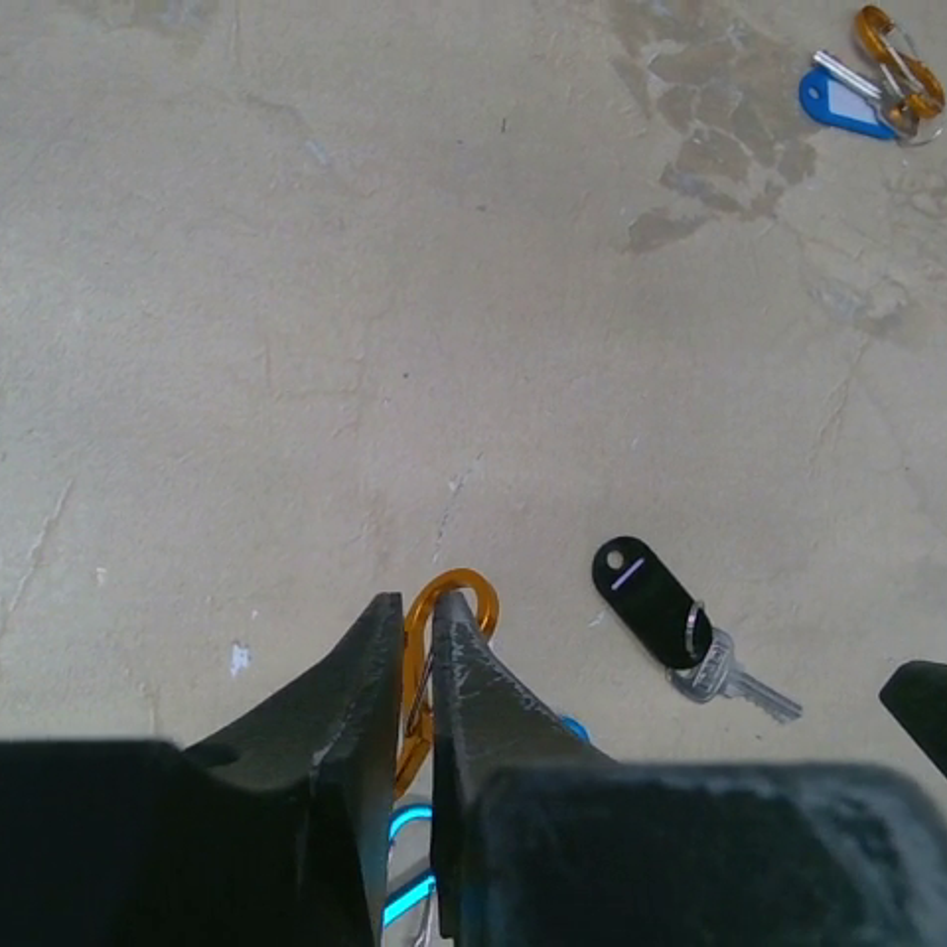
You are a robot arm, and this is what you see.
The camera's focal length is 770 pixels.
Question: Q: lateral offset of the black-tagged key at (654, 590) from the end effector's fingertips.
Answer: right: 70mm

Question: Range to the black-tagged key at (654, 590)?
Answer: ~245mm

